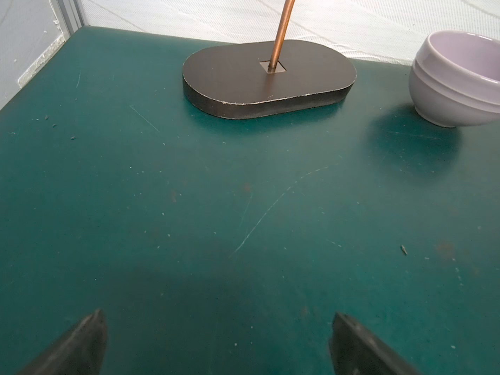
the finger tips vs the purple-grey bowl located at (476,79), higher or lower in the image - lower
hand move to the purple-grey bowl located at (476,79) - 23.1 cm right; 7.9 cm up; 16.9 cm forward
